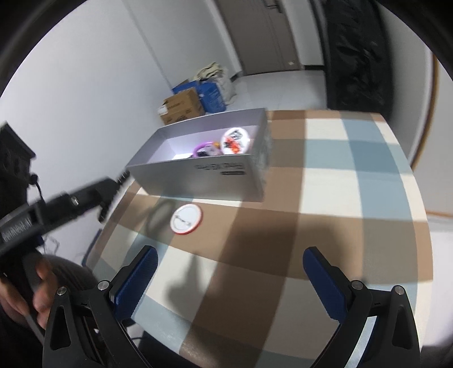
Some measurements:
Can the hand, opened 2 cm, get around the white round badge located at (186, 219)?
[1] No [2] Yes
[1] No
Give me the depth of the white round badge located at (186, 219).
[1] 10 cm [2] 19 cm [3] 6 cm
[2] 19 cm
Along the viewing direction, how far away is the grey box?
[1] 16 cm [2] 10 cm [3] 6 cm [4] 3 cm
[1] 16 cm
